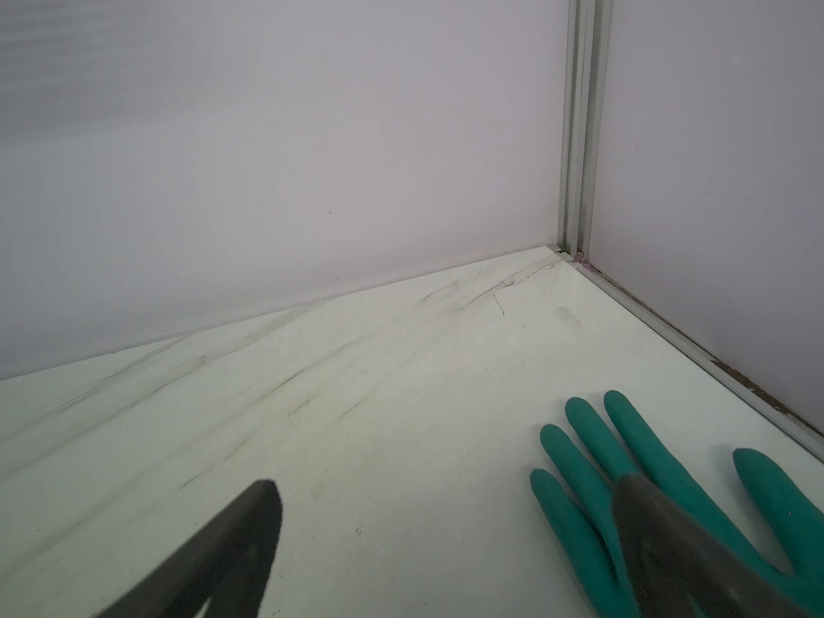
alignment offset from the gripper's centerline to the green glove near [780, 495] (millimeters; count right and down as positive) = +162, +70
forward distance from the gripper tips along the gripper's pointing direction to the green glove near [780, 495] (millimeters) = 51
